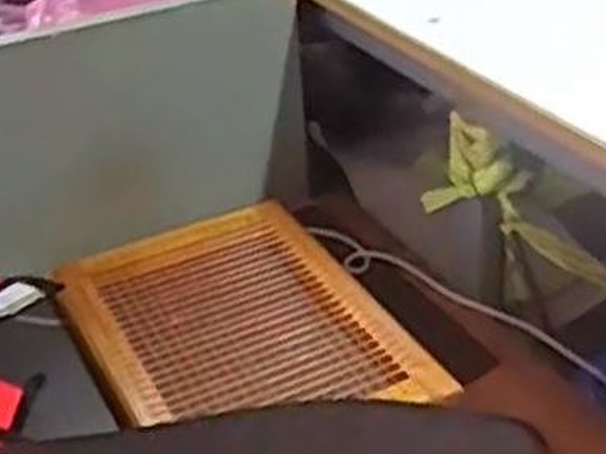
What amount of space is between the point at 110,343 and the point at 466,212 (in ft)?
1.21

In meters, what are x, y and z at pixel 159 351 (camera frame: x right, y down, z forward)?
(-0.120, 0.104, 0.922)

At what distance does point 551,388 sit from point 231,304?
278mm

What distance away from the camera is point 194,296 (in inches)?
38.00

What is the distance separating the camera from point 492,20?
1.23 meters

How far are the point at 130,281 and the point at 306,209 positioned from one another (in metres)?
0.20

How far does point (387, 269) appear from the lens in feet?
3.36

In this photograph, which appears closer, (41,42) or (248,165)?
(41,42)

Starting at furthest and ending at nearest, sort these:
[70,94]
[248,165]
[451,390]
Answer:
[248,165] > [70,94] > [451,390]

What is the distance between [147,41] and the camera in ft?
3.15

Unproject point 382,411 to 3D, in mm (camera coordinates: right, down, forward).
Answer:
(58, 135, 810)

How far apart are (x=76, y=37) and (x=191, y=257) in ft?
0.73

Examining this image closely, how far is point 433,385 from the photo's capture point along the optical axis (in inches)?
33.48

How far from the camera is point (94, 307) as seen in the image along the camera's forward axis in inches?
35.85

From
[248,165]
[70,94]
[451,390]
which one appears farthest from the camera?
[248,165]

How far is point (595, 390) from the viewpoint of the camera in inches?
35.29

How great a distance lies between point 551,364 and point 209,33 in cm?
41.4

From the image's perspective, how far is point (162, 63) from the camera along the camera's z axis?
0.96 metres

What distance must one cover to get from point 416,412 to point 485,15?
575 mm

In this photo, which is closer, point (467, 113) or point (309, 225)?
point (467, 113)

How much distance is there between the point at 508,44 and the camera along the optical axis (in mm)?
1239

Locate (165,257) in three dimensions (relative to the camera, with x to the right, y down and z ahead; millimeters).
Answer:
(-126, 28, 1010)

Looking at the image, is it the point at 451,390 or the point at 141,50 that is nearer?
the point at 451,390
